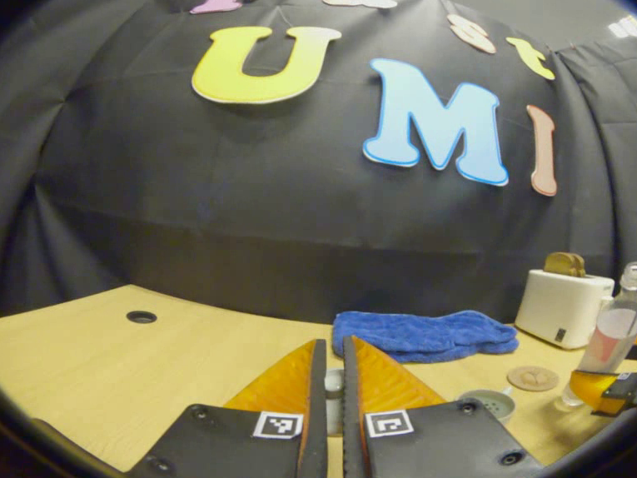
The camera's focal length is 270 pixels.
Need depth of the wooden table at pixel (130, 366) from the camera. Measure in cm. 23.5 cm
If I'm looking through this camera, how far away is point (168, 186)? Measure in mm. 493 mm
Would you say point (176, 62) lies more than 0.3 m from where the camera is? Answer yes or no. Yes
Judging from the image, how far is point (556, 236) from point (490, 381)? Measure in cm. 55.1 cm
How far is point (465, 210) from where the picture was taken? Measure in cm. 53.1 cm
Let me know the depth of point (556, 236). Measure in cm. 53.4 cm
